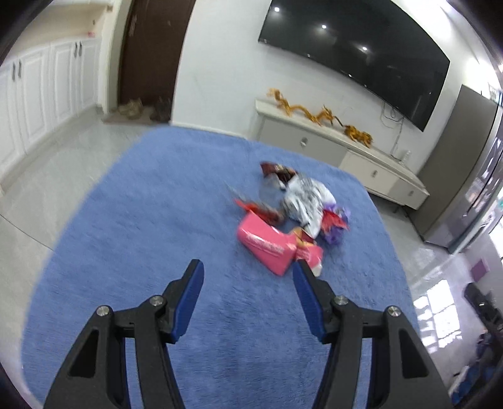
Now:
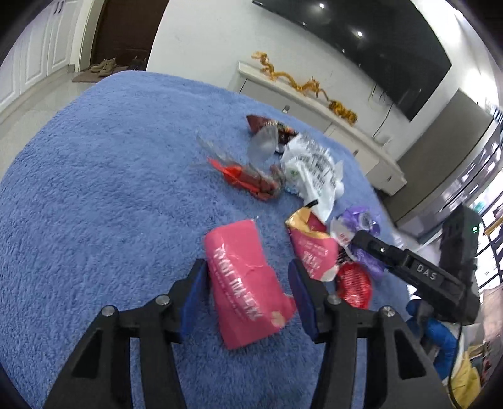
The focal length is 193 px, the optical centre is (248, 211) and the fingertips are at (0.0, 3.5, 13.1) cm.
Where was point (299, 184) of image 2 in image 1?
[296, 212]
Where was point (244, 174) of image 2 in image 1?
[258, 209]
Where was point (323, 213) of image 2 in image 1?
[313, 230]
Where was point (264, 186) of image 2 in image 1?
[271, 216]
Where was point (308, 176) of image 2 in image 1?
[301, 206]
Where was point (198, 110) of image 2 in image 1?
[224, 161]
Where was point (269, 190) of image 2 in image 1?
[276, 219]
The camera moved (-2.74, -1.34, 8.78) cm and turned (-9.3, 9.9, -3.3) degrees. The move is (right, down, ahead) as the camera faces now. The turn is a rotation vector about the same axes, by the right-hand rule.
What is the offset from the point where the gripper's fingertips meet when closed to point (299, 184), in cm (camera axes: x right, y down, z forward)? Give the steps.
Match in image 1: (296, 212)
Lens distortion: small
Without the rotation = (296, 212) rotated by (9.3, -9.9, 3.3) degrees = (263, 183)
Disparity in x = 263 - 299 = -36 px
Pixels from centre = 263 - 248 = 15 px
Depth = (focal length · move right - pixels from centre · move ahead) / disparity = (193 · (-2.74) - 15 · 8.78) / (-36) = (-528.82 - 131.7) / (-36) = -660.52 / (-36) = 18.3 cm
Right of the camera ≈ 5.0 cm
Down from the camera ≈ -2.7 cm
Offset = (right, down, depth) - fingertips = (5.0, -2.7, 18.3) - (0.0, 3.5, 13.1) = (5.0, -6.2, 5.2) cm
Between the fingers? no
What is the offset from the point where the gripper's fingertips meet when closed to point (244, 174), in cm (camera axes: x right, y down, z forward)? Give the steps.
Match in image 1: (258, 209)
Lens distortion: small
Without the rotation = (258, 209) rotated by (9.3, -9.9, 3.3) degrees = (225, 177)
Disparity in x = 225 - 244 = -19 px
Pixels from centre = 225 - 248 = -23 px
Depth = (focal length · move right - pixels from centre · move ahead) / disparity = (193 · (-2.74) - (-23) · 8.78) / (-19) = (-528.82 - (-201.94)) / (-19) = -326.88 / (-19) = 17.2 cm
Right of the camera = (x - centre x) · depth / focal length = (244 - 248) · 17.2 / 193 = -0.4 cm
Down from the camera = (y - centre y) · depth / focal length = (174 - 211) · 17.2 / 193 = -3.3 cm
Offset = (right, down, depth) - fingertips = (-0.4, -3.3, 17.2) - (0.0, 3.5, 13.1) = (-0.4, -6.8, 4.1) cm
Between the fingers? no
